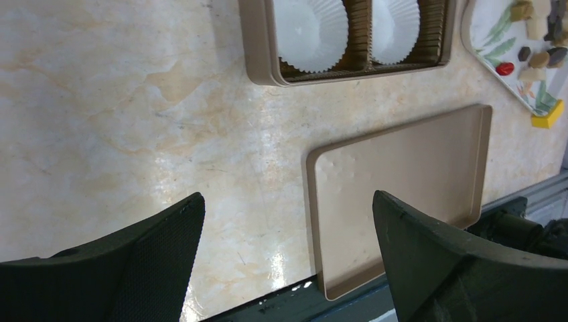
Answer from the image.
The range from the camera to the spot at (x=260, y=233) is 0.31 m.
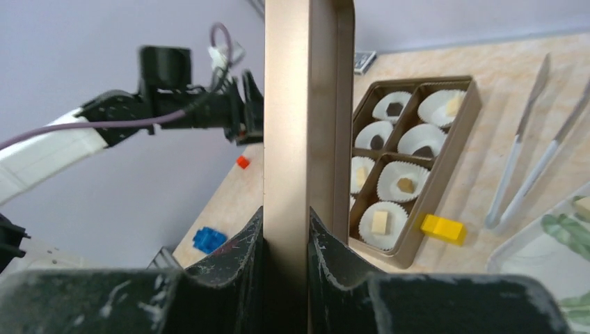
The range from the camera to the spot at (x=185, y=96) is 0.43 m.
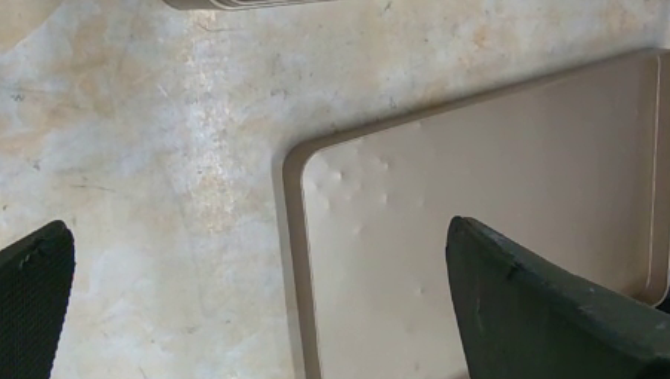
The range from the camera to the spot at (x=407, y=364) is 0.41 m.
